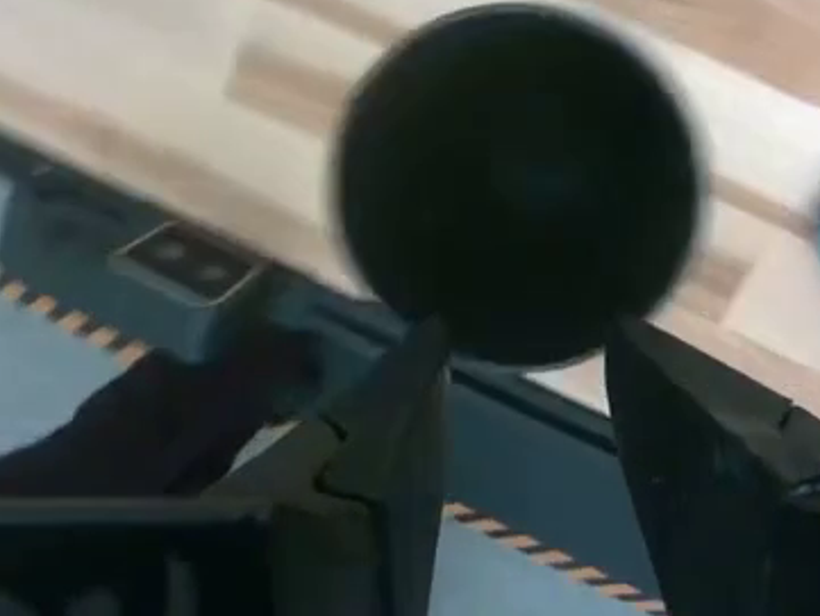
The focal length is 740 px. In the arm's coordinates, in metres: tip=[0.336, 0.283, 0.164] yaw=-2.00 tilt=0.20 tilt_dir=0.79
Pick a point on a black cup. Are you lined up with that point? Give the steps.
Black cup: pixel (516, 260)
Going straight down, the gripper lands at: (550, 237)
Error right in the image ≈ -0.006 m
Error up in the image ≈ -0.005 m
Image right, in the arm's axes = (cos(yaw), sin(yaw)) = (cos(-2.00), sin(-2.00)) = (-0.416, -0.909)
Image up, in the arm's axes = (-sin(yaw), cos(yaw)) = (0.909, -0.416)
Move = error right · image right + error up · image up = -0.006 · (-0.416, -0.909) + (-0.005) · (0.909, -0.416) = (-0.002, 0.008) m
Target = tip + move = (0.336, 0.283) + (-0.002, 0.008) = (0.334, 0.291) m
Distance to move = √((-0.002)² + 0.008²) = 0.008 m
Lined up (within 0.02 m)? 0.008 < 0.02, so yes
